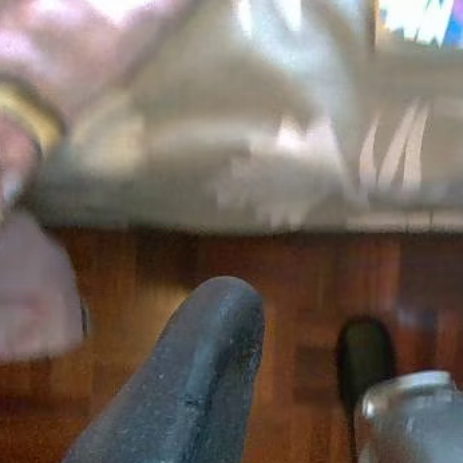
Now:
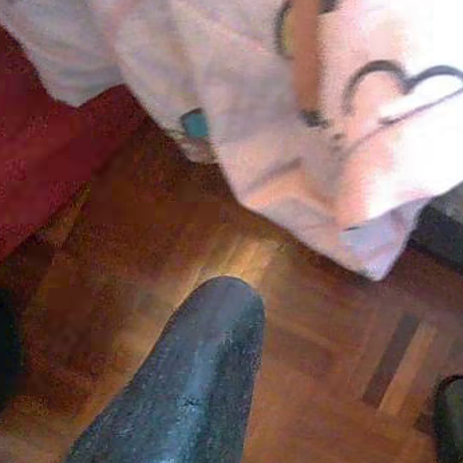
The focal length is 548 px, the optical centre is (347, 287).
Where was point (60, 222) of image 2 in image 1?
out of view
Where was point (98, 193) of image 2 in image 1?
out of view
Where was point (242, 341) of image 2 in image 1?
on the gripper
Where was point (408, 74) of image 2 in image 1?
out of view
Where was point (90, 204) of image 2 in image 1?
out of view
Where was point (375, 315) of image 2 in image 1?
hidden
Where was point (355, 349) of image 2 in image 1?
hidden
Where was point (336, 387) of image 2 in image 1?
hidden
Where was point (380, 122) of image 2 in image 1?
out of view
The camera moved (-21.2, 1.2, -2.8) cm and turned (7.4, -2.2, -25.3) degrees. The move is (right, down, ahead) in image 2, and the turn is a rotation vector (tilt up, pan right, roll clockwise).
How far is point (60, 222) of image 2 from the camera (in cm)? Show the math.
In image 1: out of view, so can't triangulate
Depth by eye ≈ 75.1 cm
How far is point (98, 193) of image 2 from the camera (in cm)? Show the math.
In image 1: out of view, so can't triangulate
Depth by eye ≈ 74.8 cm
